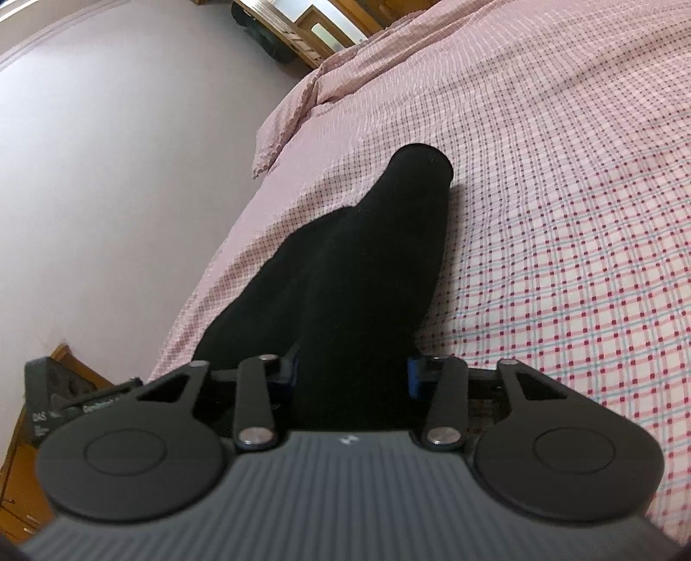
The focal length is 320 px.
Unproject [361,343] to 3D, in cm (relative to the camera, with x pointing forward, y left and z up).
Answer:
(11.4, -0.4, -2.7)

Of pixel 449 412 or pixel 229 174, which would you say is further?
pixel 229 174

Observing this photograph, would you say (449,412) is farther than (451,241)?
No

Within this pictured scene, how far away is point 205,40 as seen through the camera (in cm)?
190.3

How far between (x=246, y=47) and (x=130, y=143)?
4.912 ft

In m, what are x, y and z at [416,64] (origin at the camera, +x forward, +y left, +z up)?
(0.505, -0.123, 0.384)

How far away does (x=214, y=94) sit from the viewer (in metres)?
1.902

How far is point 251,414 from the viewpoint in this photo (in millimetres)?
64

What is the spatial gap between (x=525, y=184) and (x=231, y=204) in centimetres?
192.4

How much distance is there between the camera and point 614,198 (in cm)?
11.0

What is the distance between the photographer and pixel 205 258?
1.659 meters

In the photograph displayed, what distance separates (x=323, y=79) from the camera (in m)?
0.845

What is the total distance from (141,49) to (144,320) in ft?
6.163

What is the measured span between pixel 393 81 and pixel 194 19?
2.620m

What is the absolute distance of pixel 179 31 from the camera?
173.5 cm

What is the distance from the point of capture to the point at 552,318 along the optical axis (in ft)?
0.358

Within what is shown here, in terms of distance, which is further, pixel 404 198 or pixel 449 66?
pixel 449 66

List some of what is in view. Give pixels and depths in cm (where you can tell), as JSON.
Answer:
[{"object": "black sock", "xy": [367, 267]}, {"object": "plain pale wall", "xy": [108, 172], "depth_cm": 130.3}]
